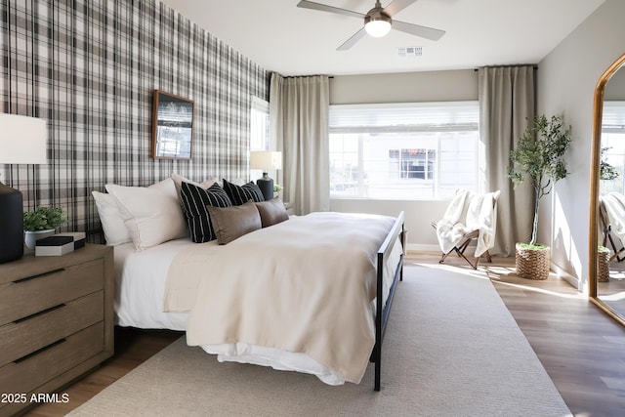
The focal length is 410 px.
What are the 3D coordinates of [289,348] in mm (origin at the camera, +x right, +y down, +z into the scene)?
(-113, 689, 2029)

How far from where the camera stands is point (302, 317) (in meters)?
2.04

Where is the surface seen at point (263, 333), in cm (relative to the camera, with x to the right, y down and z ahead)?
(-25, 63, 209)

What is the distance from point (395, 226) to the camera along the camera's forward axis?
9.63 ft

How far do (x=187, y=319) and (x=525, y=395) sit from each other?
6.16 feet

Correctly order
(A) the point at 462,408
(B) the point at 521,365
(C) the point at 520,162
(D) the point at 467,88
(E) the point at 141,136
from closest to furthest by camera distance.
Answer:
(A) the point at 462,408
(B) the point at 521,365
(E) the point at 141,136
(C) the point at 520,162
(D) the point at 467,88

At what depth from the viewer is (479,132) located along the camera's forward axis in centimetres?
558

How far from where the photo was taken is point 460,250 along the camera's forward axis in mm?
5129

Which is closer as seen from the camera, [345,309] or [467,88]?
[345,309]

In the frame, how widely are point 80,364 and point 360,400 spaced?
4.79 ft

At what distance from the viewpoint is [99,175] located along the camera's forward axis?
9.56 ft

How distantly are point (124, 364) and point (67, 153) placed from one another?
1.37 meters

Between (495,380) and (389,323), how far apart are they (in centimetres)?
95

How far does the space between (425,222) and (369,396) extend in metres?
4.13

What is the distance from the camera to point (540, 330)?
9.80ft

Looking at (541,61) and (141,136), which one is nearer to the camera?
(141,136)

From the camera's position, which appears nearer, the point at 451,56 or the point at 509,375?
the point at 509,375

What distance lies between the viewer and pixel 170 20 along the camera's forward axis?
3.66m

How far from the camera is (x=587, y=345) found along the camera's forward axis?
2732mm

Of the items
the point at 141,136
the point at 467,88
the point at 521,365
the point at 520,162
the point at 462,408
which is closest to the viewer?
the point at 462,408

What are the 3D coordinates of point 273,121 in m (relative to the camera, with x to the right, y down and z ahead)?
(-0.55, -1.25, 5.89)

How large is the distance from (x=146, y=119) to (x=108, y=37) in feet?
2.20

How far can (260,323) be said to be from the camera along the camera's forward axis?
6.88 feet
